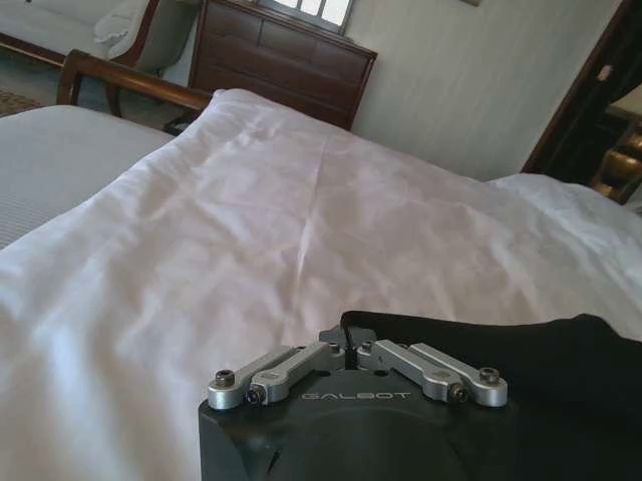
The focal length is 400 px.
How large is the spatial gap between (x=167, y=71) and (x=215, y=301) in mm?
3072

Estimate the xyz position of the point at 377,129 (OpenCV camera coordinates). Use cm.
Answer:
(44.7, -93.8, 318.3)

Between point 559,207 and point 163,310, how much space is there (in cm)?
125.4

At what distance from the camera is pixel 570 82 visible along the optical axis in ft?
9.81

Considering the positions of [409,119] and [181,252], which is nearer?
[181,252]

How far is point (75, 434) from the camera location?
24.6 cm

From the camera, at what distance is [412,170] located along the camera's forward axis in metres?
1.12

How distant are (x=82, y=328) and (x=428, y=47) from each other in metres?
3.16

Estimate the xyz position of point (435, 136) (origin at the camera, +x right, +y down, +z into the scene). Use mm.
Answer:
(923, -888, 3201)

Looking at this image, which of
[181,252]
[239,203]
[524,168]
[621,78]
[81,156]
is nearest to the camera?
[181,252]

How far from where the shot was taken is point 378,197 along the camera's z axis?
2.676ft

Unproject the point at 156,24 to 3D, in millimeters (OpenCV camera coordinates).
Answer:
(-960, -1290, 2279)

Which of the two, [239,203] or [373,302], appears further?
[239,203]

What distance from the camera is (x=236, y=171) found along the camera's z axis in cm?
70.1

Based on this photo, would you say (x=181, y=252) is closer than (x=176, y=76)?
Yes

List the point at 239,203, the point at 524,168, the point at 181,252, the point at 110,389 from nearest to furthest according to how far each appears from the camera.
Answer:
the point at 110,389, the point at 181,252, the point at 239,203, the point at 524,168

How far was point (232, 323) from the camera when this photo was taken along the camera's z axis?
369mm

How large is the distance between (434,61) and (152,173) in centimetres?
287.8

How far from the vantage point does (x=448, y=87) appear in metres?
3.02

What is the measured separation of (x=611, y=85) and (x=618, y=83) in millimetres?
41

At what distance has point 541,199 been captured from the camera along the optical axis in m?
1.30

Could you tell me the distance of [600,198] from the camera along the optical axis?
140.0 cm

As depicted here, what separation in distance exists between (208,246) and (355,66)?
2398 millimetres
